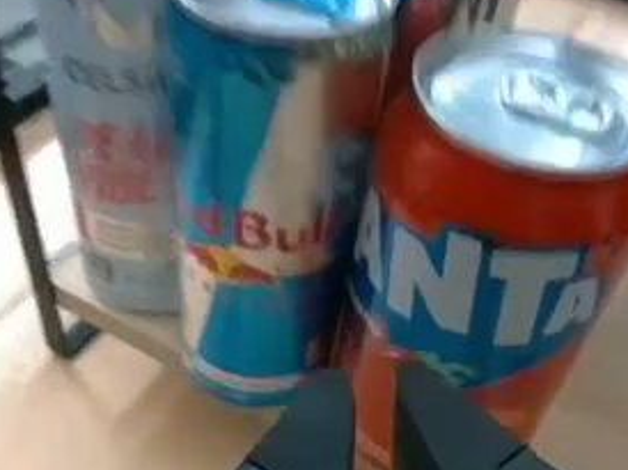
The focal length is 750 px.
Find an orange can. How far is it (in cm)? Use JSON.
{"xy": [516, 179], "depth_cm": 15.1}
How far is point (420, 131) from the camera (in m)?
0.160
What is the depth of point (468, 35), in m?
0.179
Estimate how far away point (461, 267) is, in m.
0.167
